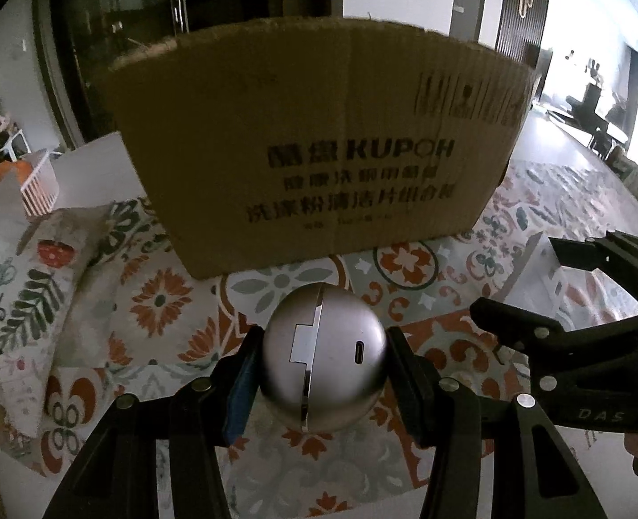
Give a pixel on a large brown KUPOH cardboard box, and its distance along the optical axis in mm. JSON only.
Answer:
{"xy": [328, 148], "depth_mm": 125}

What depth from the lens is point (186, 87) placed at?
3.34 inches

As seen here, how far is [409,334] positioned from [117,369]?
0.656 ft

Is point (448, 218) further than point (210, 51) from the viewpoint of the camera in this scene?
Yes

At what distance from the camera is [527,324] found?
94 millimetres

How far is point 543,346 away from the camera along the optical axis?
7.9cm

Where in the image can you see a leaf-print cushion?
[29,290]

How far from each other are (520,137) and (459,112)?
1.430 feet

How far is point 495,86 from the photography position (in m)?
0.104

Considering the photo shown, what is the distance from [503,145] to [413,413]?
168 millimetres

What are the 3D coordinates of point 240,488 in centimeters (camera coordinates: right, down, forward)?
(-4.3, 12.1, 10.4)

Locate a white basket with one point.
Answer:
(38,183)

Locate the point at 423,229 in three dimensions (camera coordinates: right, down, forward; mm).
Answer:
(79, -23, 197)

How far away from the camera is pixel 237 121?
104mm

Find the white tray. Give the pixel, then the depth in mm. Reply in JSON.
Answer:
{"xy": [533, 268], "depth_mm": 132}

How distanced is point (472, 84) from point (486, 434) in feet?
0.500

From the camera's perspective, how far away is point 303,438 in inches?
4.88

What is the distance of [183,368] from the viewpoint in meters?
0.146

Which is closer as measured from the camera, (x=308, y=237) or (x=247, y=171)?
(x=247, y=171)

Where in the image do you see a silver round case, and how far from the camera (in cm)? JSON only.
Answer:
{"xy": [323, 357], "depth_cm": 9.2}

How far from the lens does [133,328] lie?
0.160 meters
